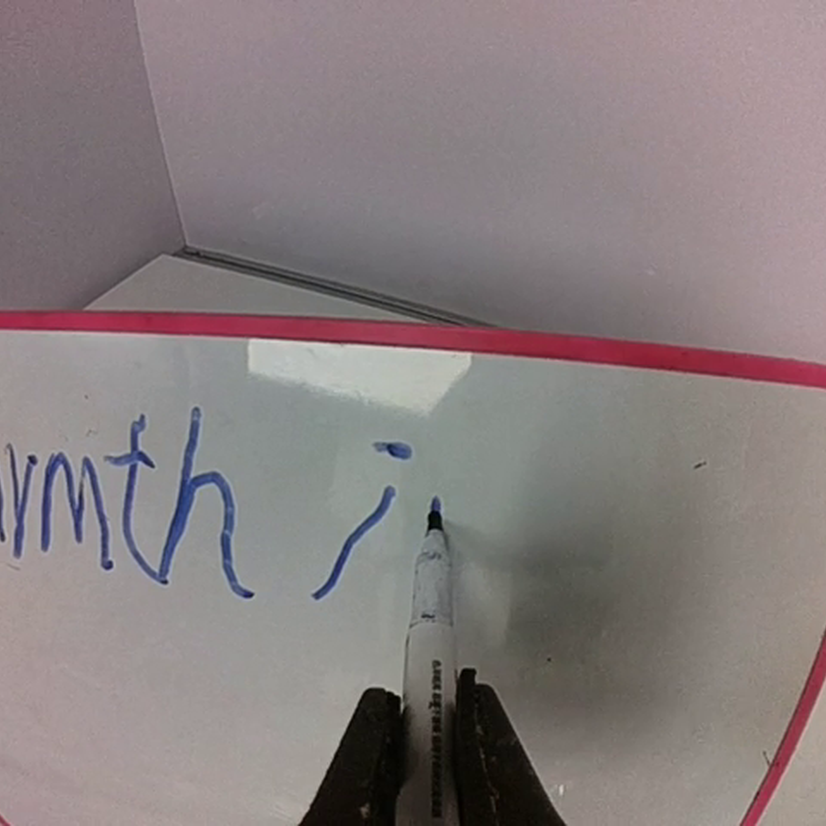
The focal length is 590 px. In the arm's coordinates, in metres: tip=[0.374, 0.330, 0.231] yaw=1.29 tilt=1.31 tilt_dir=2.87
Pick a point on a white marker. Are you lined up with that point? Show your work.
White marker: pixel (427, 795)
Where the gripper would land if lowered vertically: (436, 710)
Gap right in the picture: about -0.002 m
Gap up in the picture: about -0.018 m
Picture right, in the arm's axes = (cos(yaw), sin(yaw)) = (cos(1.29), sin(1.29)) = (0.277, 0.961)
Picture up, in the arm's axes = (-sin(yaw), cos(yaw)) = (-0.961, 0.277)
Move = gap right * picture right + gap up * picture up = -0.002 * (0.277, 0.961) + (-0.018) * (-0.961, 0.277) = (0.017, -0.007) m
Target = tip + move = (0.374, 0.330) + (0.017, -0.007) = (0.391, 0.323) m
Length of the move = sqrt(0.017^2 + (-0.007)^2) = 0.018 m
Lined up (within 0.02 m)? 0.018 < 0.02, so yes
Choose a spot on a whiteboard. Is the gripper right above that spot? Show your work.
Whiteboard: pixel (155, 646)
Where the gripper would land if lowered vertically: (436, 710)
Gap right in the picture: about -0.087 m
Gap up in the picture: about 0.037 m
Picture right, in the arm's axes = (cos(yaw), sin(yaw)) = (cos(1.29), sin(1.29)) = (0.277, 0.961)
Picture up, in the arm's axes = (-sin(yaw), cos(yaw)) = (-0.961, 0.277)
Move = gap right * picture right + gap up * picture up = -0.087 * (0.277, 0.961) + 0.037 * (-0.961, 0.277) = (-0.060, -0.073) m
Target = tip + move = (0.374, 0.330) + (-0.060, -0.073) = (0.314, 0.257) m
Length of the move = sqrt((-0.060)^2 + (-0.073)^2) = 0.094 m
Lined up (within 0.02 m)? 0.094 >= 0.02, so no
